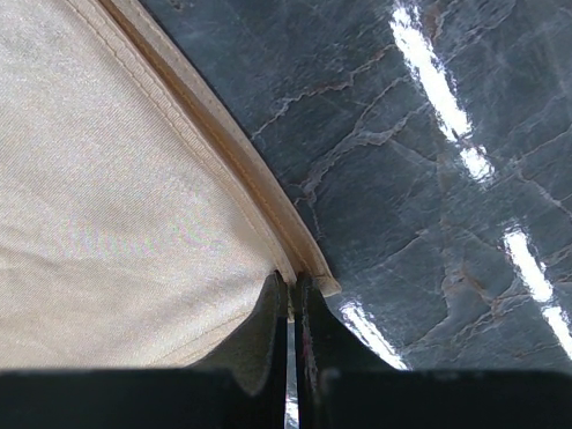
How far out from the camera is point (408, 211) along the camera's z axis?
137 mm

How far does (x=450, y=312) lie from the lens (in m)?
0.157

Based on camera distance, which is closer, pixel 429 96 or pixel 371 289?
pixel 429 96

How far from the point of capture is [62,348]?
7.10 inches

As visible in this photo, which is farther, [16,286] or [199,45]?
[16,286]

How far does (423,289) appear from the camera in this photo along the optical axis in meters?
0.152

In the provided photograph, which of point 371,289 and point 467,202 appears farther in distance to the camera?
point 371,289

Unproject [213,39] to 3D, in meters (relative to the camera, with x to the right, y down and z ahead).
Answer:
(-0.018, -0.044, 0.115)

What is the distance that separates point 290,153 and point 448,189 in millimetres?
48

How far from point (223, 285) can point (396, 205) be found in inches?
2.51

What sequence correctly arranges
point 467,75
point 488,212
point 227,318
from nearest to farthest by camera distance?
point 467,75 → point 488,212 → point 227,318

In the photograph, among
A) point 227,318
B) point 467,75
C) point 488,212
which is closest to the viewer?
point 467,75

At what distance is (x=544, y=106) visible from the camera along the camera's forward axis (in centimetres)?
11.7

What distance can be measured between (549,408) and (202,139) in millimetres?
109

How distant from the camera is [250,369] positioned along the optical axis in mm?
74

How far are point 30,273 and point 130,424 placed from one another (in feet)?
0.497

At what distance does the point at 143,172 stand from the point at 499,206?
107 mm

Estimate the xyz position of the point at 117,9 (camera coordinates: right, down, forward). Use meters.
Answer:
(-0.042, -0.051, 0.113)

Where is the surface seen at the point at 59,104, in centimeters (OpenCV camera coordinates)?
(-6.3, -3.0, 12.6)

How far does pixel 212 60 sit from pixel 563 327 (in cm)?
14.8

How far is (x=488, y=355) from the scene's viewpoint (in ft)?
0.546

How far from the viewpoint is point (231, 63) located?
0.118m

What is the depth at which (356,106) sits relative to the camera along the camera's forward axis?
0.399ft
